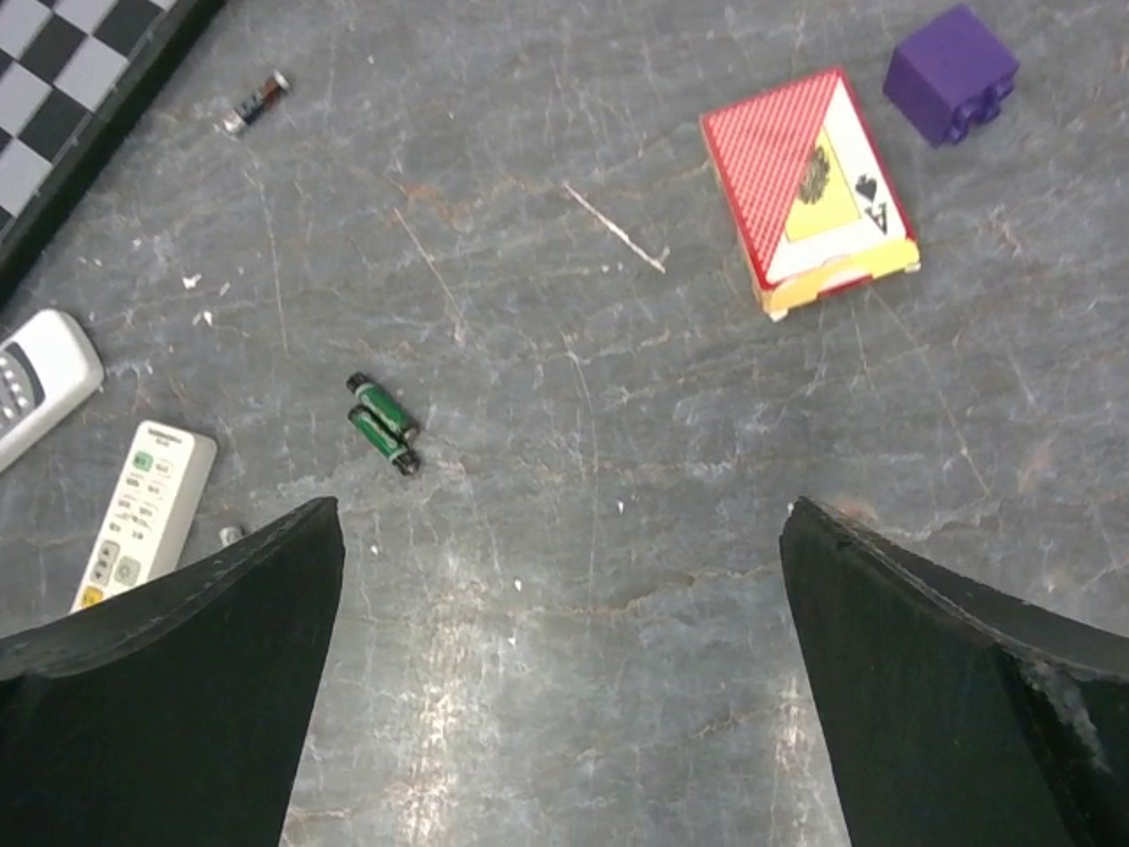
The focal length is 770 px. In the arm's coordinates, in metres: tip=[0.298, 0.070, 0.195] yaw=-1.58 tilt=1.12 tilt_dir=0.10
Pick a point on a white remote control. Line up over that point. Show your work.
White remote control: at (36, 378)
Spot straight below the gripper: (661, 557)
Offset right in the image ≈ -0.325 m
Offset up in the image ≈ 0.096 m
Image right, in the arm's axes = (cos(yaw), sin(yaw)) = (cos(-1.58), sin(-1.58)) = (-0.009, -1.000)
Image up, in the arm's axes = (-sin(yaw), cos(yaw)) = (1.000, -0.009)
Move = offset right × image right + offset up × image up = -0.325 × (-0.009, -1.000) + 0.096 × (1.000, -0.009) = (0.099, 0.324) m
New position = tip + move = (0.298, 0.070) + (0.099, 0.324) = (0.397, 0.394) m
Distance to move = √(0.099² + 0.324²) = 0.339 m
Lined up before moving (within 0.02 m)? 0.339 ≥ 0.02, so no
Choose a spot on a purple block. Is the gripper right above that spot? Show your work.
Purple block: at (949, 78)
Spot straight below the gripper: (661, 557)
Offset right in the image ≈ 0.127 m
Offset up in the image ≈ 0.188 m
Image right, in the arm's axes = (cos(yaw), sin(yaw)) = (cos(-1.58), sin(-1.58)) = (-0.009, -1.000)
Image up, in the arm's axes = (-sin(yaw), cos(yaw)) = (1.000, -0.009)
Move = offset right × image right + offset up × image up = 0.127 × (-0.009, -1.000) + 0.188 × (1.000, -0.009) = (0.187, -0.129) m
New position = tip + move = (0.298, 0.070) + (0.187, -0.129) = (0.485, -0.059) m
Distance to move = √(0.187² + (-0.129)²) = 0.227 m
Lined up (within 0.02 m)? 0.227 ≥ 0.02, so no
